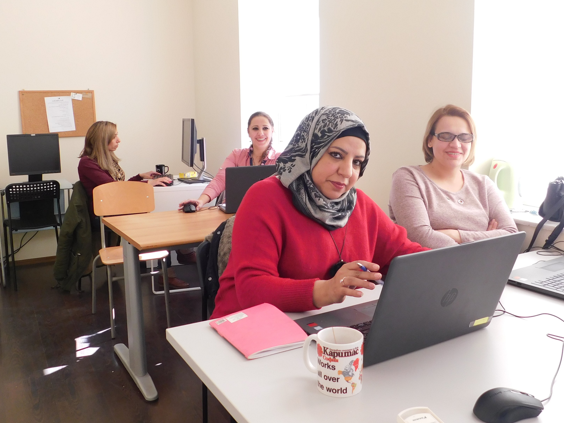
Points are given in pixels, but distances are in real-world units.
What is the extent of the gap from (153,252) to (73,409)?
0.79 metres

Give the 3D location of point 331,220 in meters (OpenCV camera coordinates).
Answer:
(0.15, 0.03, 1.52)

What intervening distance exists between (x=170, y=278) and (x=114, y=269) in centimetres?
53

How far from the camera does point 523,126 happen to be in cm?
244

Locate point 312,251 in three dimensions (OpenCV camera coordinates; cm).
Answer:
(9, 12, 152)

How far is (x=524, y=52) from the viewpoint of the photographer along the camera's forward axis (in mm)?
2367

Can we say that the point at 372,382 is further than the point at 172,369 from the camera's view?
No

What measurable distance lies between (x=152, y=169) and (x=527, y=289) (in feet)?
13.9

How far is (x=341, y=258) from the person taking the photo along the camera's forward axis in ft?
5.15

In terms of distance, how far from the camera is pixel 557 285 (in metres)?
1.59

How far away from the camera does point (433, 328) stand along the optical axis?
1.12 meters

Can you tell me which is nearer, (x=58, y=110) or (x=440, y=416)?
(x=440, y=416)

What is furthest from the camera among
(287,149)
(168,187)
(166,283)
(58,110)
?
(58,110)

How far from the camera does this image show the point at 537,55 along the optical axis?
234 centimetres

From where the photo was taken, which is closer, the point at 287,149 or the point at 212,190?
the point at 287,149

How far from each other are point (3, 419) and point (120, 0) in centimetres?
389

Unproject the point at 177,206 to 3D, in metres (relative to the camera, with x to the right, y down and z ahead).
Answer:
(-0.82, -0.04, 4.05)

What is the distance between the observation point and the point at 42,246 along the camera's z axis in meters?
4.87

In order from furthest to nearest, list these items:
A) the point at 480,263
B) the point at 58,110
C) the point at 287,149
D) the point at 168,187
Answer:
1. the point at 58,110
2. the point at 168,187
3. the point at 287,149
4. the point at 480,263

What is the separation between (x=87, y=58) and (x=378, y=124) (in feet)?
10.6

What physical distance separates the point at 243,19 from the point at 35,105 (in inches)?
81.1

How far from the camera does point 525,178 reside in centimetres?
247

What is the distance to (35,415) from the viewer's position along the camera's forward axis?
90.2 inches
